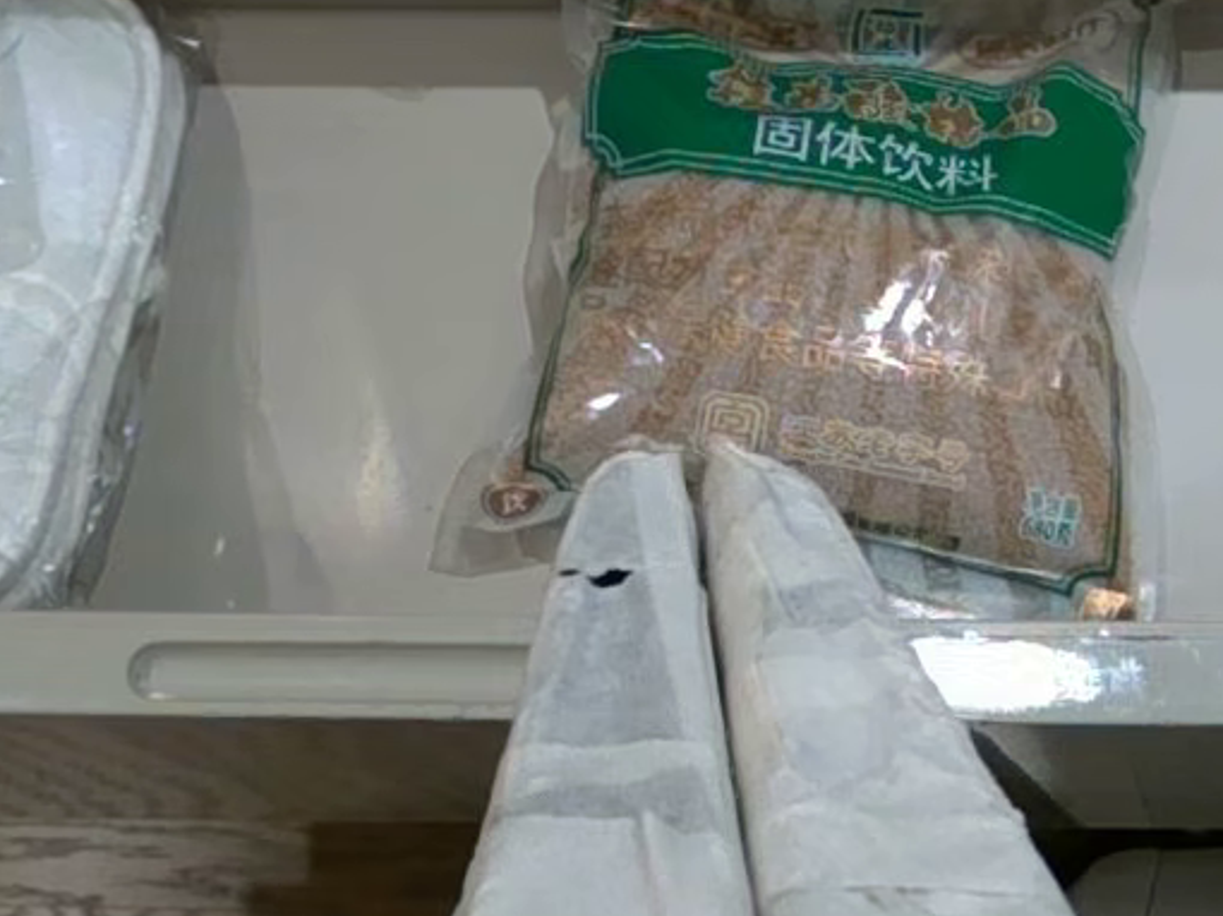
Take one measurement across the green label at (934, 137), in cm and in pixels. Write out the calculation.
Actual size ≈ 18.9 cm
Endpoints: (593, 80), (1132, 170)
Size in the image = √((1132 - 593)² + (170 - 80)²) = 546 px
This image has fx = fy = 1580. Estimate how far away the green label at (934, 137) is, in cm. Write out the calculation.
Depth = focal length · actual size / size in the image = 1580 · 18.9 / 546 = 54.7 cm
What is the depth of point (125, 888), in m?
0.893
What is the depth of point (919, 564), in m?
0.511
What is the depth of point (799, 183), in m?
0.521
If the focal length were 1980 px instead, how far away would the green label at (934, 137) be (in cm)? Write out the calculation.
Depth = focal length · actual size / size in the image = 1980 · 18.9 / 546 = 68.5 cm
